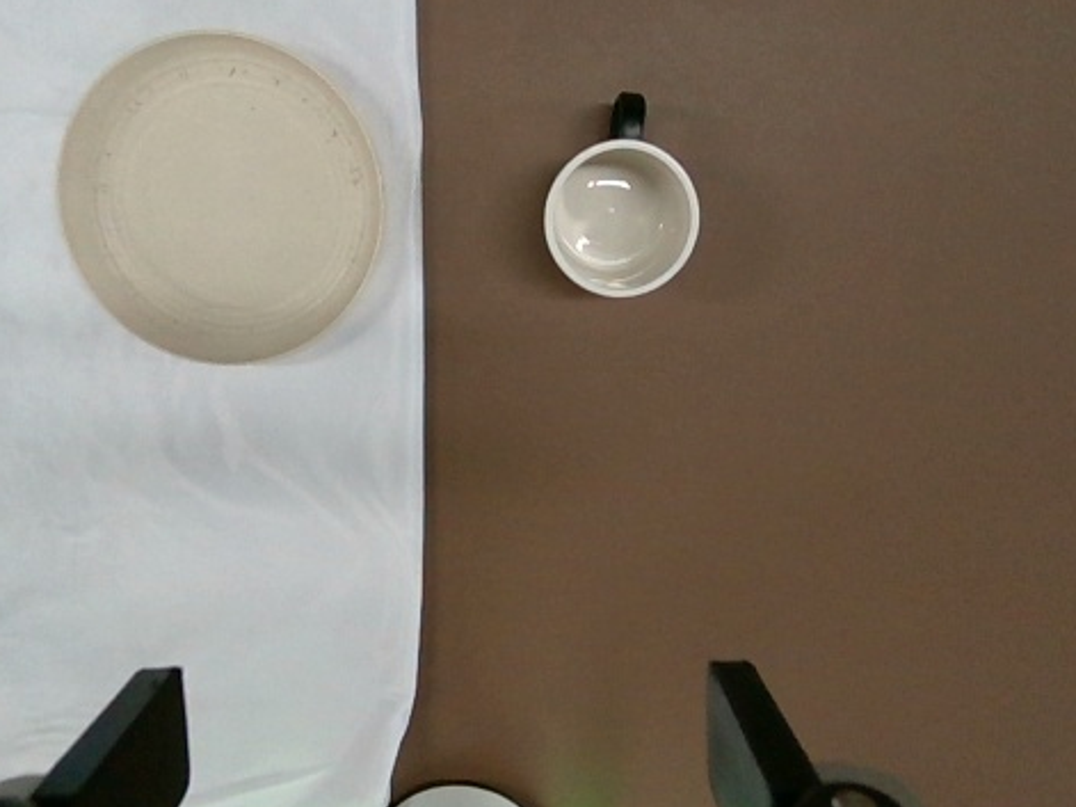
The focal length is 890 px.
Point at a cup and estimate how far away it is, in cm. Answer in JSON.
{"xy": [624, 200], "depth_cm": 60.9}
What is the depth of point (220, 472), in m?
0.661
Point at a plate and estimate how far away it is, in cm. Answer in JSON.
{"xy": [218, 170], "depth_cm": 61.0}
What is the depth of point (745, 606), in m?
0.678
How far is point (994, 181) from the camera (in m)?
0.608
